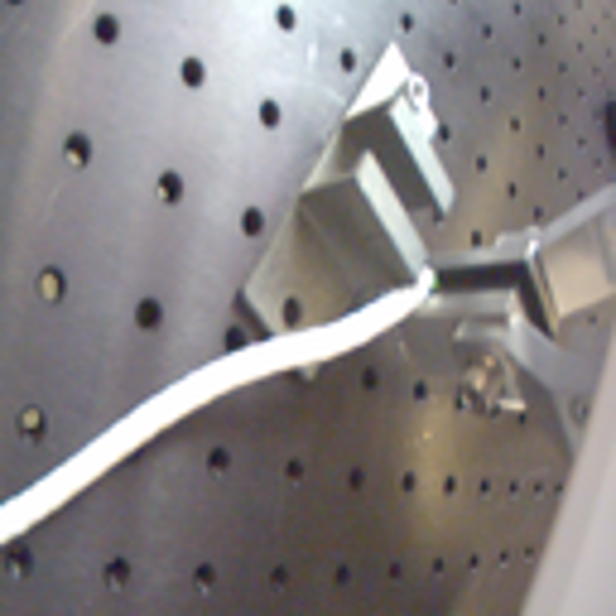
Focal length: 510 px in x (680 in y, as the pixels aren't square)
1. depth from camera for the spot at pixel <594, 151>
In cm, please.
Around 27.1 cm.
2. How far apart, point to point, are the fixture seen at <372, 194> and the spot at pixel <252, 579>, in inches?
Around 3.4 in.
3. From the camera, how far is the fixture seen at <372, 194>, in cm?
Around 12.1 cm.
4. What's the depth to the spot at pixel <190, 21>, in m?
Around 0.122 m.
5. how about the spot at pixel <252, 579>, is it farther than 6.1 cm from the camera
Yes.
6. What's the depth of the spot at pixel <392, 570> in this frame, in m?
Around 0.174 m.
